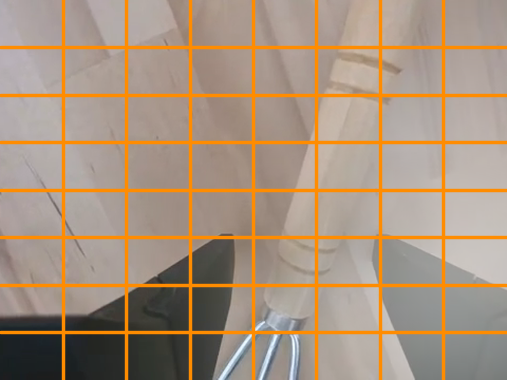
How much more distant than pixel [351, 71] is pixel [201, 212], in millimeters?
29
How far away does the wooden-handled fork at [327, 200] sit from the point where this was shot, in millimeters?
91
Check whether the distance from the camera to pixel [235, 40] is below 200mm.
yes
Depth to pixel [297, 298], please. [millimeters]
100
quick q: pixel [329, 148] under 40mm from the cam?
no
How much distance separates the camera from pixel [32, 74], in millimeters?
108
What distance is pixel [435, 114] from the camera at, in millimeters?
96
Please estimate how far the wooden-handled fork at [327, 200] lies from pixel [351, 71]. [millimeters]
34
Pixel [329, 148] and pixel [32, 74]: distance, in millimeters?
92
